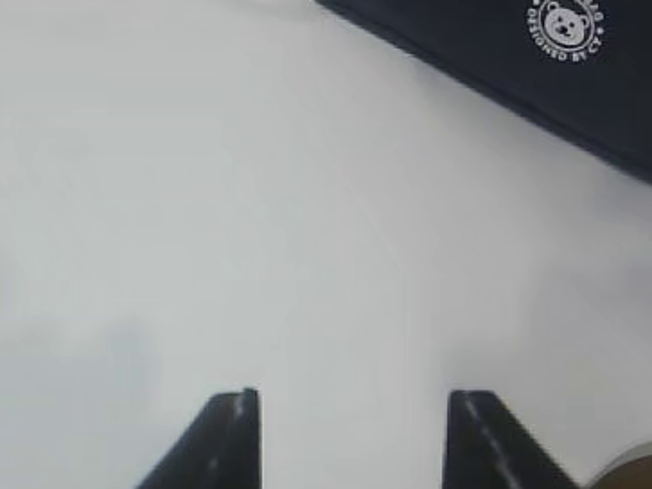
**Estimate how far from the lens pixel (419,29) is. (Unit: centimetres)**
39.4 cm

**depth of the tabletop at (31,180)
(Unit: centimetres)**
38.6 cm

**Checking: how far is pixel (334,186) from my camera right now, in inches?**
15.3 in

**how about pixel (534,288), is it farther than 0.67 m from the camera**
nope

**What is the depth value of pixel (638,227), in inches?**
14.8 in

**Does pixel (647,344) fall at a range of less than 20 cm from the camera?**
nope

